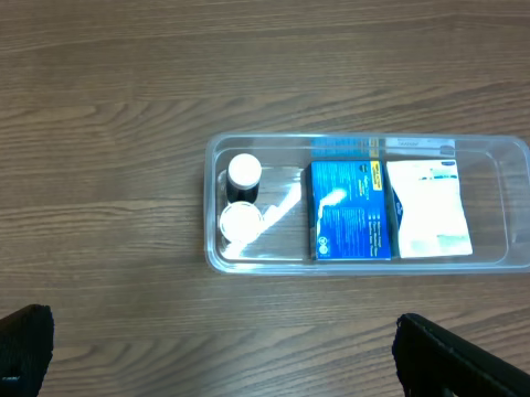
left or right for the bottle at column 244, row 172
Use a full sentence.

Compared with the jaws, the bottle at column 244, row 172 is off to the right.

Should the end effector go left or right so it's aligned with the container at column 494, row 159? Use a full sentence.

The container at column 494, row 159 lies to the gripper's right.

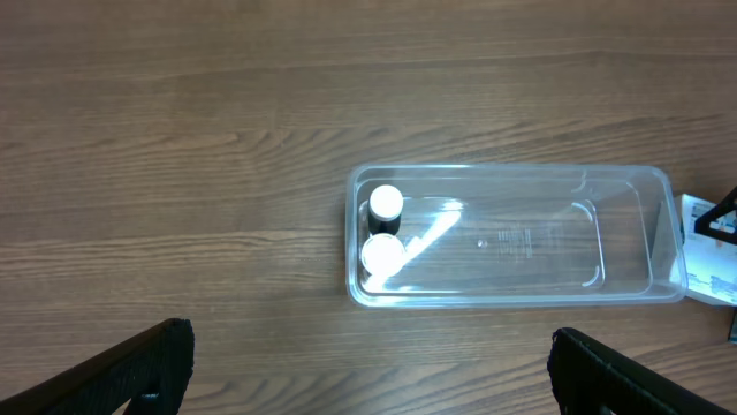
left or right for the container at column 525, row 235
Use a full sentence.

Compared with the jaws, the container at column 525, row 235 is off to the right.

Should the end effector go left or right so it's aligned with the bottle at column 385, row 201? Use a full sentence.

The bottle at column 385, row 201 lies to the gripper's right.

